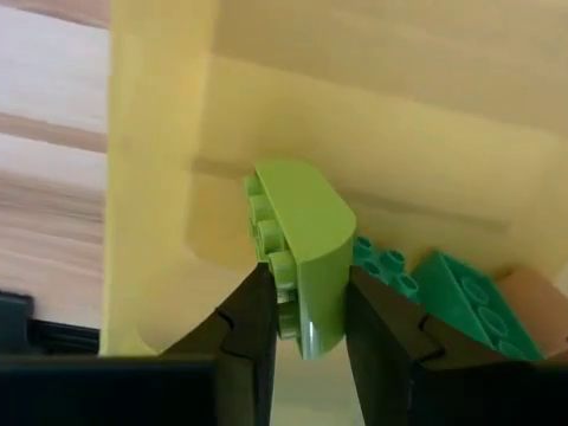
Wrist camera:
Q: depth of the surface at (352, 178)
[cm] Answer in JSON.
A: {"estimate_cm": 15.0}
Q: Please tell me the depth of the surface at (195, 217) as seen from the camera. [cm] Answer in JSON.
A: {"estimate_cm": 15.8}
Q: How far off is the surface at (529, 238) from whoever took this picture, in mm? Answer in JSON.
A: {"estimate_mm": 164}
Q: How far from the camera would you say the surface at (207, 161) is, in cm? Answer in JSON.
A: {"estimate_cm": 14.5}
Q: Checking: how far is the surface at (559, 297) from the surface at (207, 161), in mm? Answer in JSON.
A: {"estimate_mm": 148}
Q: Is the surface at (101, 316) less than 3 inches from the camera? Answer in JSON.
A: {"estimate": false}
